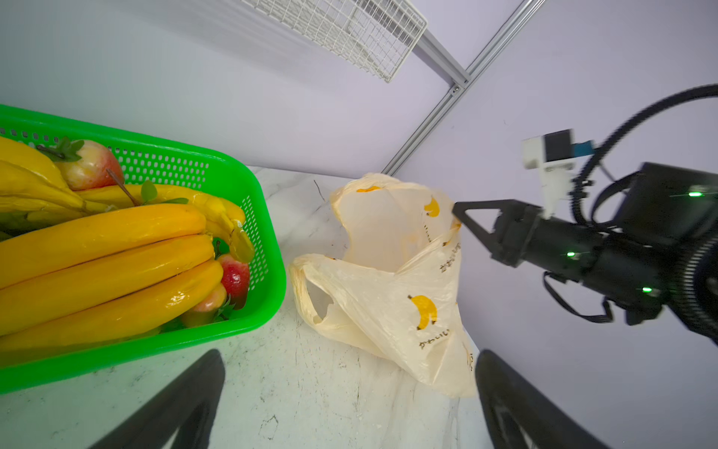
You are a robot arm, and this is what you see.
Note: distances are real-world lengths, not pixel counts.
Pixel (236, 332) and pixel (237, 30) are 40.4 centimeters apart.
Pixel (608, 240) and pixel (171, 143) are 53.0 centimeters apart.
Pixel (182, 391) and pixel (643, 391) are 83.3 centimeters apart.
